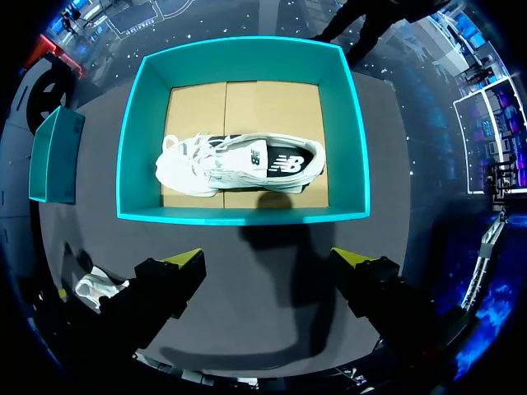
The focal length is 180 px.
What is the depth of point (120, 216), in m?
0.191
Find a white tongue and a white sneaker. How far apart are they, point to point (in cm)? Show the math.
White tongue: at (245, 156), depth ≈ 24.0 cm
White sneaker: at (200, 164), depth ≈ 23.7 cm
Difference in the image plane ≈ 6.7 cm
Depth difference = 24.0 - 23.7 = 0.3 cm
Straight-line distance = √(difference in the image plane² + depth difference²) = √(6.7² + 0.3²) = 6.7 cm
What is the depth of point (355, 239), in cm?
35.3
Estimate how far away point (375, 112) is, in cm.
36.8
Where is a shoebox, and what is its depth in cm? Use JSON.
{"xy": [235, 85], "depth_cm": 33.9}
